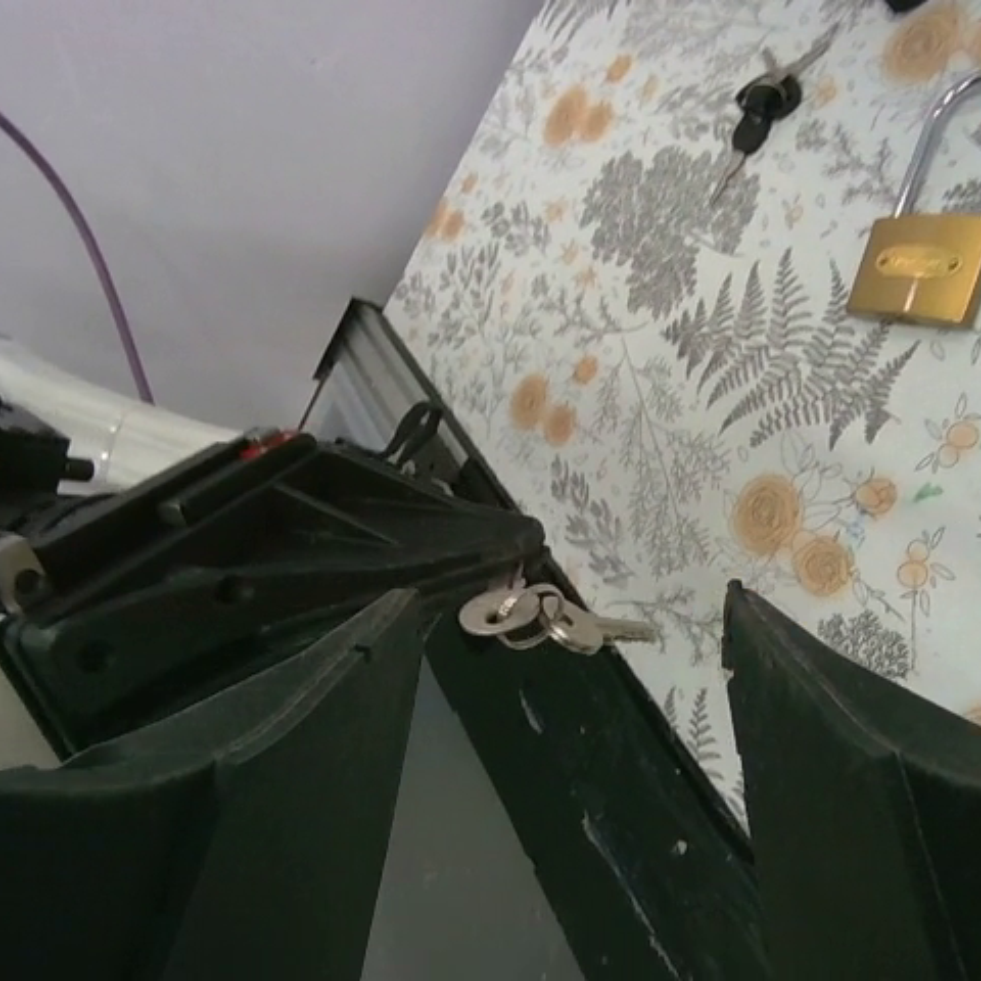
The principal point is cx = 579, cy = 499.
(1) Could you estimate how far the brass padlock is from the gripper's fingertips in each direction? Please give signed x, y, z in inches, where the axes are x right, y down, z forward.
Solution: (5.9, -4.7, 7.5)
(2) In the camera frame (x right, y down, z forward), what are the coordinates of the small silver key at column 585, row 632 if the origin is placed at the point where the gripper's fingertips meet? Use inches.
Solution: (0.1, 0.6, 2.2)
